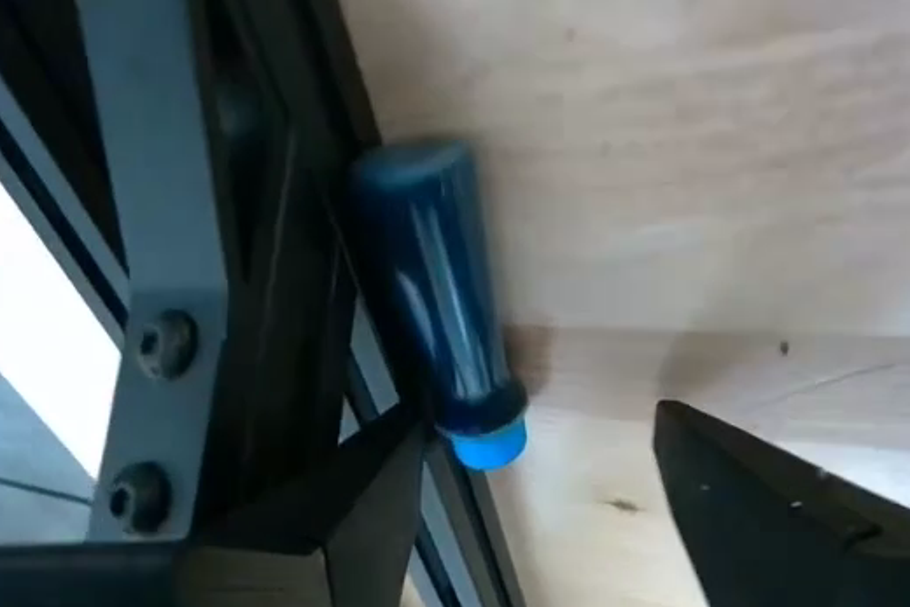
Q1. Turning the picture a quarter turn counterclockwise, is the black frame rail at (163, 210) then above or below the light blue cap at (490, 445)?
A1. below

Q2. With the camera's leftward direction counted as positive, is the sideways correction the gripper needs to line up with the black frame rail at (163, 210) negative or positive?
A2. positive

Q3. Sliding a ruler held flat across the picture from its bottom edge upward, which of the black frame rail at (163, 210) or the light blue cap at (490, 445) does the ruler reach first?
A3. the light blue cap

